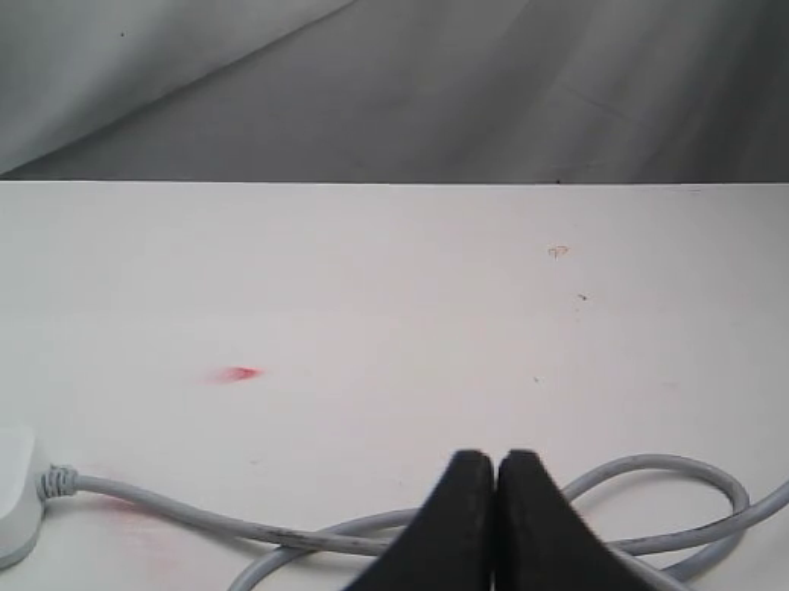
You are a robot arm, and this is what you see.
approach-axis distance from the fingertips to the plug near (25, 464) (inches): 8
the plug near (25, 464) offset from gripper (L/R) (inches): left by 8
